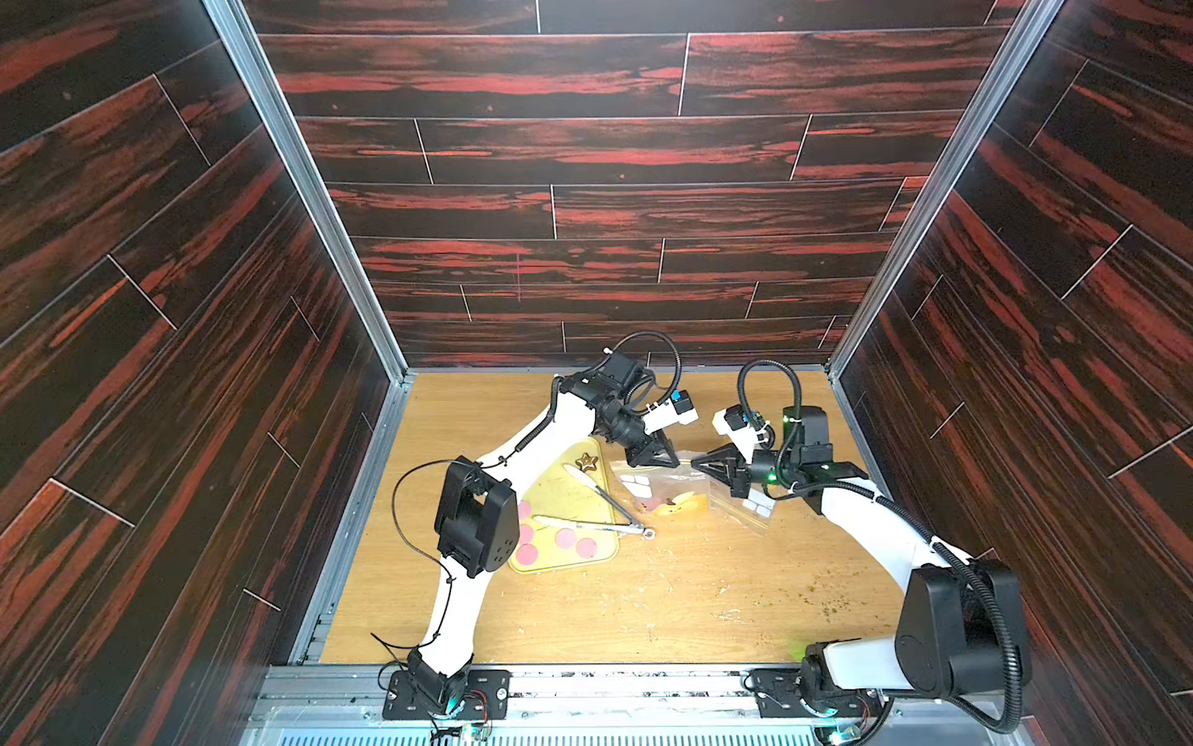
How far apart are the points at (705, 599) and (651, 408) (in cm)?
38.9
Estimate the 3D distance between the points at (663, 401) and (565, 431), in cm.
21.2
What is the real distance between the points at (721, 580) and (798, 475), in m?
0.32
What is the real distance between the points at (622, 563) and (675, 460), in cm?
24.5
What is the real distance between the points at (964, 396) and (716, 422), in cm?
47.8
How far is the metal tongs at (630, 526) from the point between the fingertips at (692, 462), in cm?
19.6
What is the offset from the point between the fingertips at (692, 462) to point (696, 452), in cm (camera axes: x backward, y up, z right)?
2.1, 2.1, 0.3
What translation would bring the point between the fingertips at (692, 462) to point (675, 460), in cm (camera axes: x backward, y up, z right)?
1.3, 0.6, -3.2
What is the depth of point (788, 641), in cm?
80.7
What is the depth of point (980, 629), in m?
0.45
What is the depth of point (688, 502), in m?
0.88
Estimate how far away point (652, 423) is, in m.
0.76
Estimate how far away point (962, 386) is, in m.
0.82
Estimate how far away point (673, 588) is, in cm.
86.3
